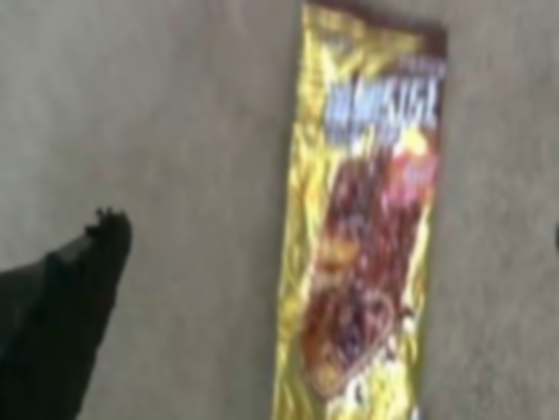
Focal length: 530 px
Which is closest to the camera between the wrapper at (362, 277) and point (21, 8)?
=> The wrapper at (362, 277).
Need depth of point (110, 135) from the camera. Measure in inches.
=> 10.8 inches.
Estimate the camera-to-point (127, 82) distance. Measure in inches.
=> 11.0 inches.
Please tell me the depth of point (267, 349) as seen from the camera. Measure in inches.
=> 10.0 inches.
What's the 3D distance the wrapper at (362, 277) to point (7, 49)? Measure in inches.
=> 8.0 inches.
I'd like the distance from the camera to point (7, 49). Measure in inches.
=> 11.2 inches.
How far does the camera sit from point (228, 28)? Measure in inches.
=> 11.2 inches.
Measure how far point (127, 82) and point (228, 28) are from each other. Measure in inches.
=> 2.2 inches.
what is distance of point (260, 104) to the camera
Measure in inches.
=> 10.9 inches.
